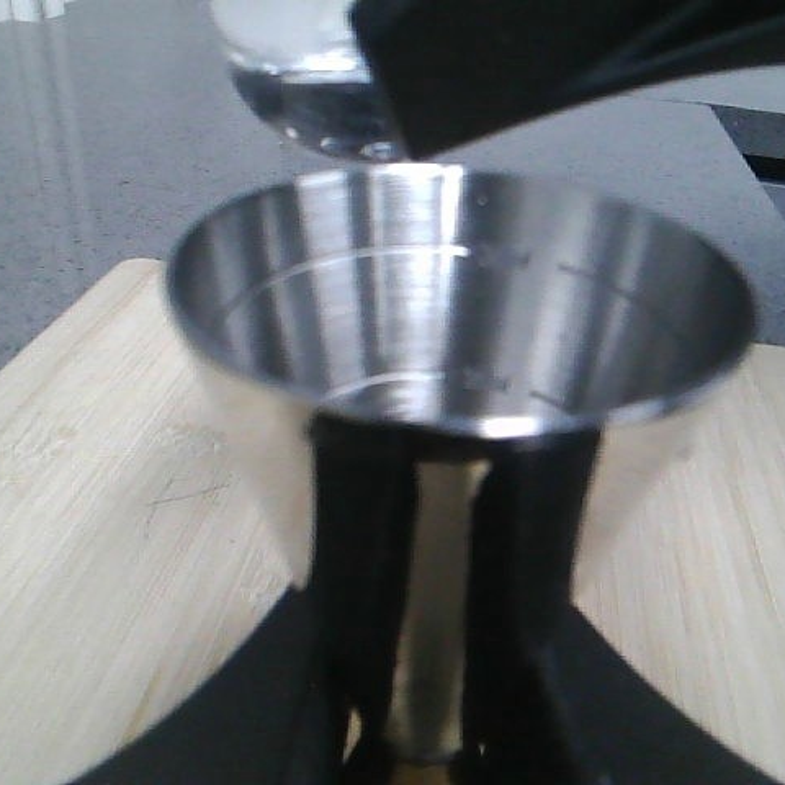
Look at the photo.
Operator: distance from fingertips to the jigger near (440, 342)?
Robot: 4.5cm.
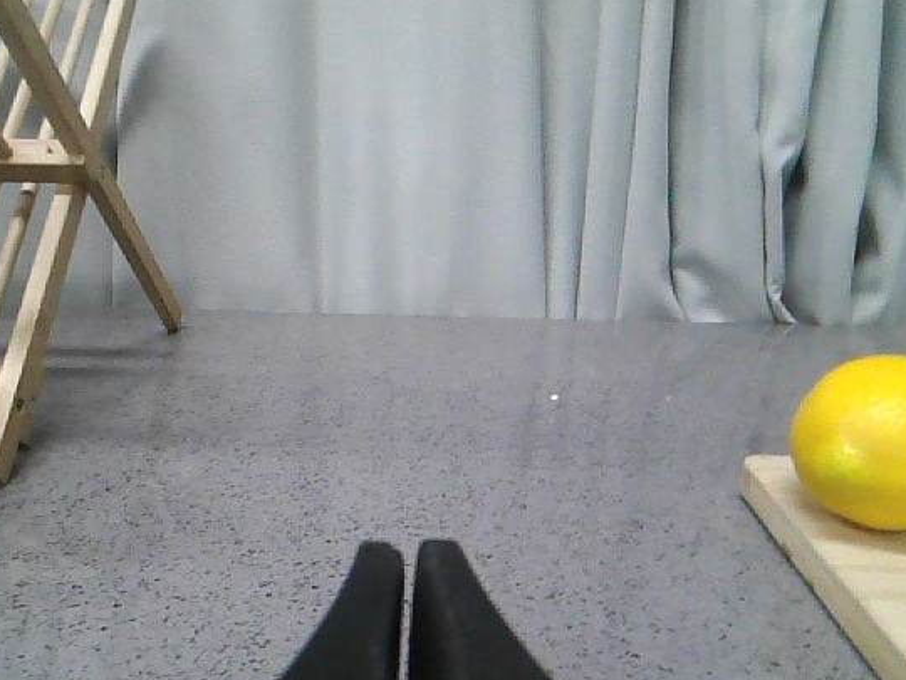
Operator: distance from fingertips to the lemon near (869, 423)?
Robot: 26.0cm.
